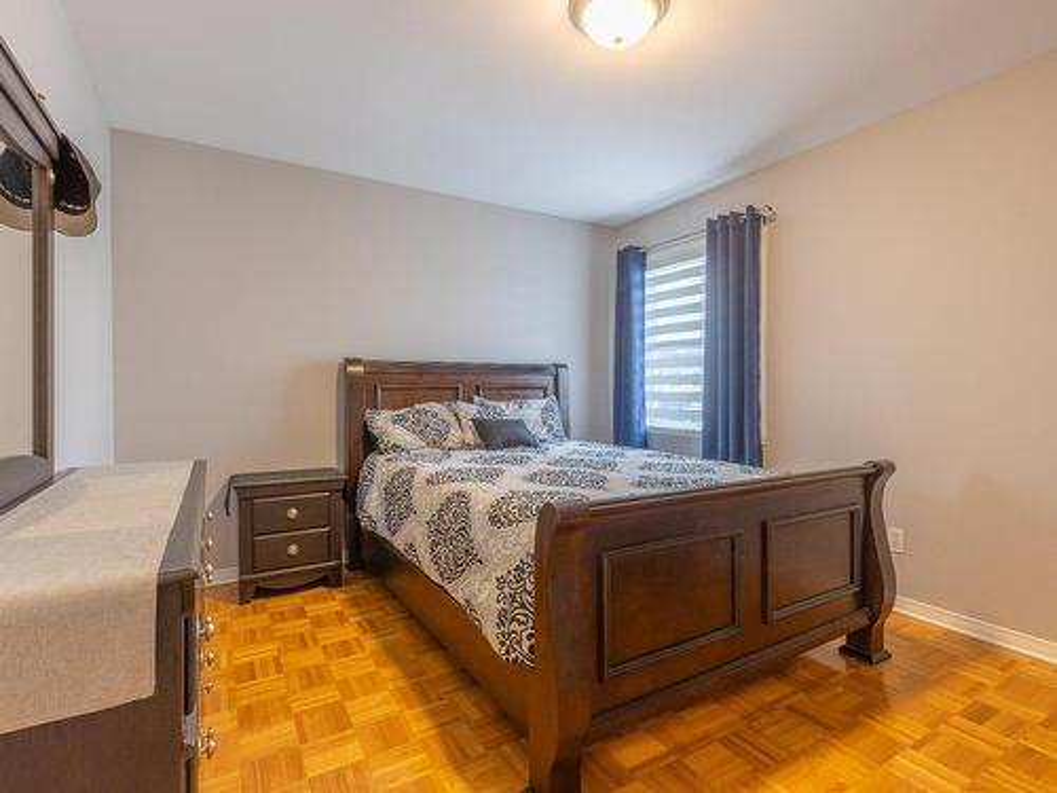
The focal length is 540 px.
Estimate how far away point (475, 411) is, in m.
3.354
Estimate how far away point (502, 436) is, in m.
3.221
